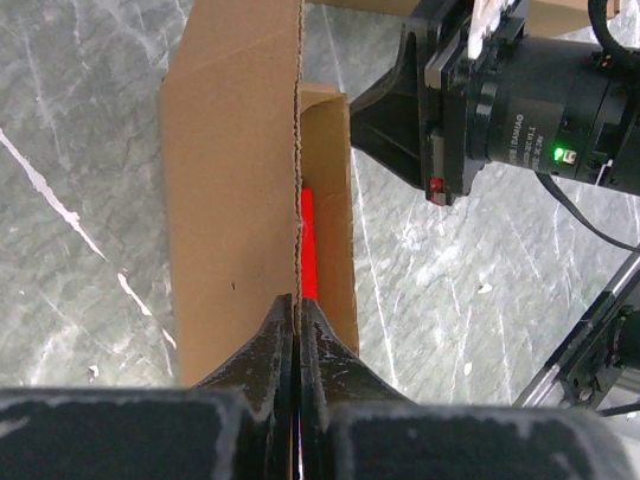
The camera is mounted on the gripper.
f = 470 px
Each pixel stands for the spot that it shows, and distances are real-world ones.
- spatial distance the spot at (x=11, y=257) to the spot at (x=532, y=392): 45.1 cm
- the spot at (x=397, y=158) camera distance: 27.4 cm
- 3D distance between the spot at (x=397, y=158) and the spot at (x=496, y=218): 17.8 cm
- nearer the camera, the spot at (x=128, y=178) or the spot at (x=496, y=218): the spot at (x=128, y=178)
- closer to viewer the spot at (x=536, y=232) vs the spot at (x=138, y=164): the spot at (x=138, y=164)
